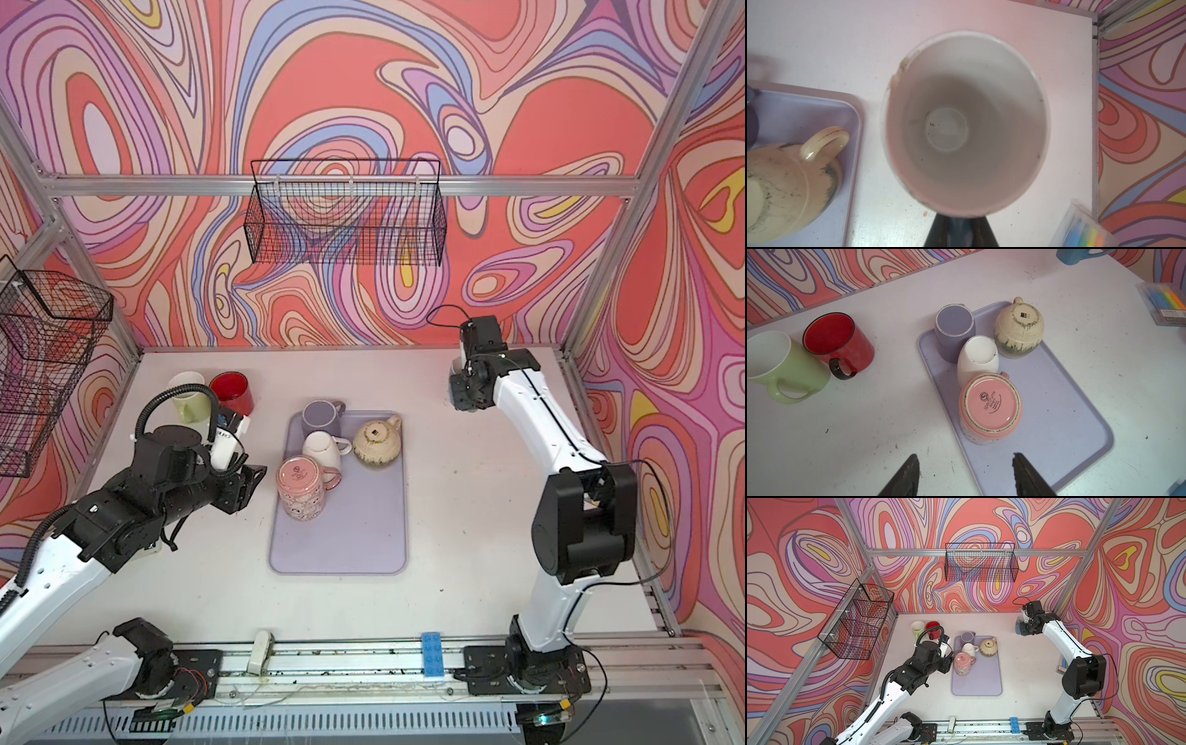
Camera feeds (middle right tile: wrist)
Which is nearer the fingertip pads, the white mug near <977, 355> or the red mug near <838, 340>?
1. the red mug 2. the white mug

2. the white mug

how far left-right is the cream mug near <1018, 327> relative to the hand
1. 10.1 cm to the left 2. 10.1 cm to the right

2. 10.1 cm to the right

move needed by the fingertips to reach the lavender mug near <953, 321>, gripper frame
1. 2.0 cm to the left; 2.9 cm down; 25.2 cm forward 2. 2.0 cm to the left; 2.9 cm up; 25.2 cm forward 3. 2.0 cm to the right; 2.9 cm up; 25.2 cm forward 4. 2.0 cm to the right; 2.9 cm down; 25.2 cm forward

2. 2.0 cm to the left; 2.9 cm up; 25.2 cm forward

Need to know: does aligning with the pink mug near <991, 404> require a leftward move of the jaws?
1. Yes 2. No

2. No

I need the approach-axis distance from the fingertips to the pink mug near <991, 404>.
1. 17.5 cm 2. 11.3 cm

2. 11.3 cm

How far in front of the end effector tip, along its axis, is the cream mug near <1018, 327>?
1. 85.1 cm 2. 56.0 cm 3. 36.8 cm 4. 24.2 cm

4. 24.2 cm

